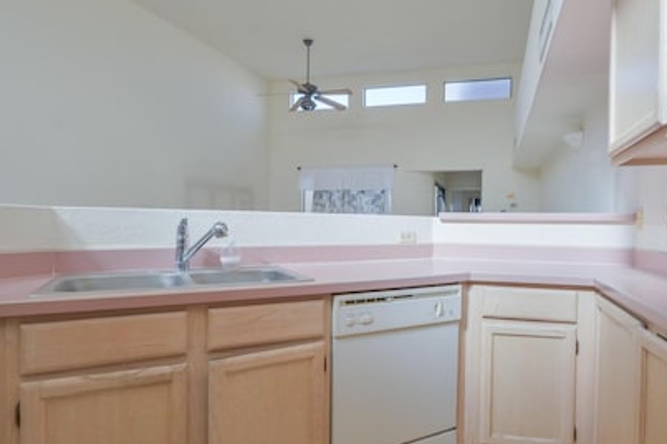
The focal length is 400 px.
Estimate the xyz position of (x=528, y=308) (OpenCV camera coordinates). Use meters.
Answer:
(0.85, 0.38, 1.61)

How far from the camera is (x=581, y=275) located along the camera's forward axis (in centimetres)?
166

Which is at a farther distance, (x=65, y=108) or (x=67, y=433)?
(x=65, y=108)

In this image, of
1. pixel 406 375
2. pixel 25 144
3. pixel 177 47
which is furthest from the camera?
pixel 177 47

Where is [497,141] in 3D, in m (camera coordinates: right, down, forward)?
(2.40, -1.16, 5.52)

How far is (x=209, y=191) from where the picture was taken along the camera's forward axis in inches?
228

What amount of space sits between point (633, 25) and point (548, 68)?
0.97 m

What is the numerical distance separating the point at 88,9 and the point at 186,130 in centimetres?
148

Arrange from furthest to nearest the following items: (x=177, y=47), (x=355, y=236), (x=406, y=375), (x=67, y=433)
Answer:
(x=177, y=47)
(x=355, y=236)
(x=406, y=375)
(x=67, y=433)

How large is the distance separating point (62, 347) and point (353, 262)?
4.07ft

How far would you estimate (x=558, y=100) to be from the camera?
2.56 metres

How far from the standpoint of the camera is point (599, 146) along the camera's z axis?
2.53 meters

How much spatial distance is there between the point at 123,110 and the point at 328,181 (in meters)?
2.91

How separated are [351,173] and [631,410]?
5.52 meters

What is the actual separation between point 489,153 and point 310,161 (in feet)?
9.37

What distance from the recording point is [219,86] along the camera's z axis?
588 centimetres

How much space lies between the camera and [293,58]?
235 inches

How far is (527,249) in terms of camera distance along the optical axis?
2.10 m

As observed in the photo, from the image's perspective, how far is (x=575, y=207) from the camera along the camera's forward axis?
3348 mm

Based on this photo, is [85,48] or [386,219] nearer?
[386,219]

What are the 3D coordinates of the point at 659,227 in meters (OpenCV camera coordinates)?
(1.47, 0.03, 1.60)

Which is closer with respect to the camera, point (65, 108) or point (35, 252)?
point (35, 252)

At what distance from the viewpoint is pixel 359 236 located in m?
2.15
